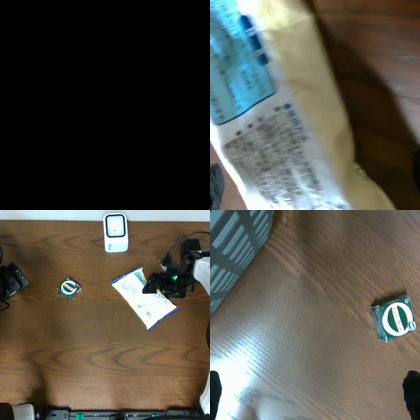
- the small green square packet at (395, 319) sideways correction: 0.14m right
- the small green square packet at (395, 319) forward distance from tips along the gripper's pointing direction: 0.21m
